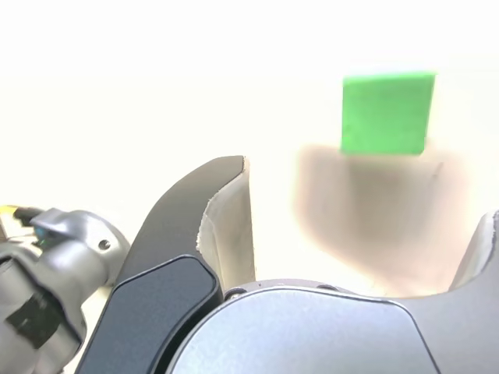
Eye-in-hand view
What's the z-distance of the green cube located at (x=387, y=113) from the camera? It's about 14.7 centimeters away.
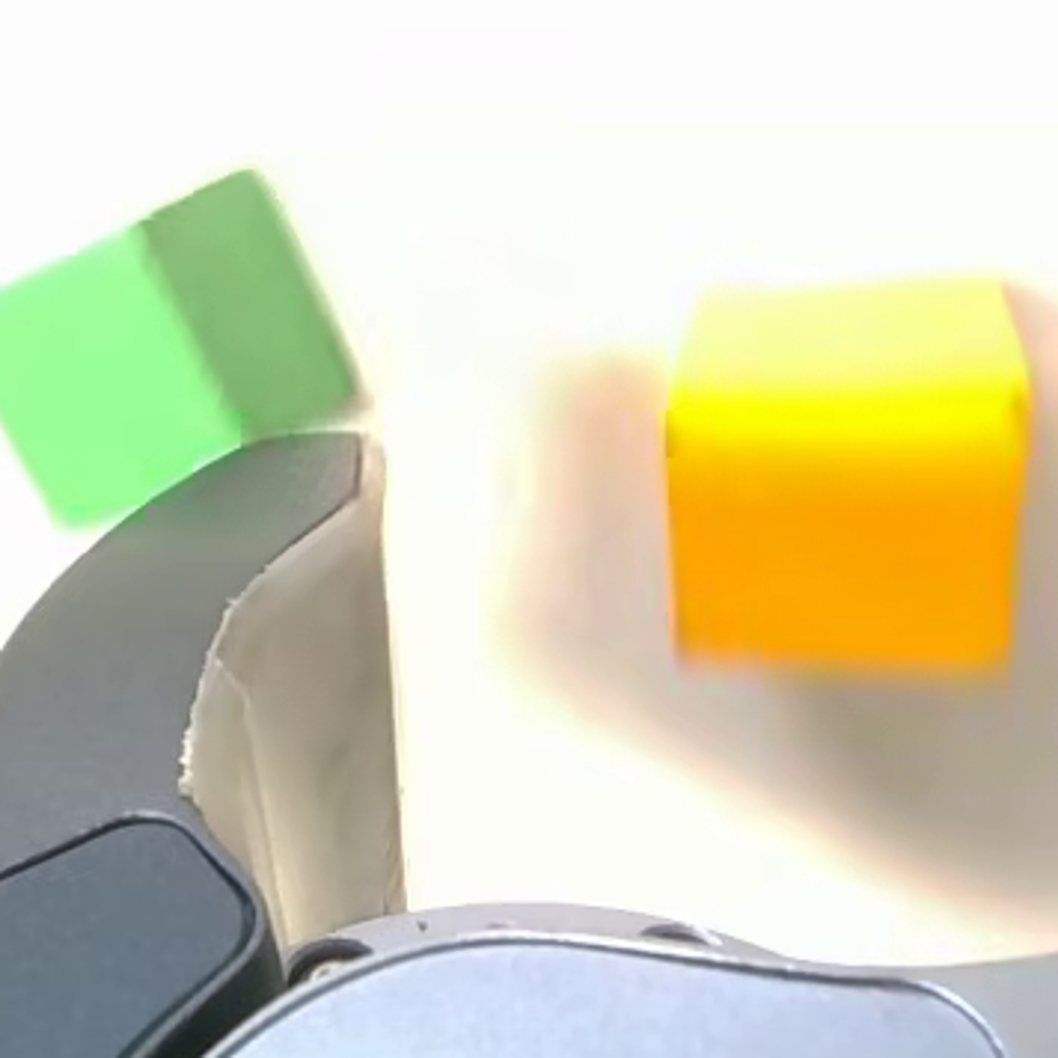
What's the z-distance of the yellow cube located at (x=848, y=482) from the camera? It's about 13.6 centimeters away.
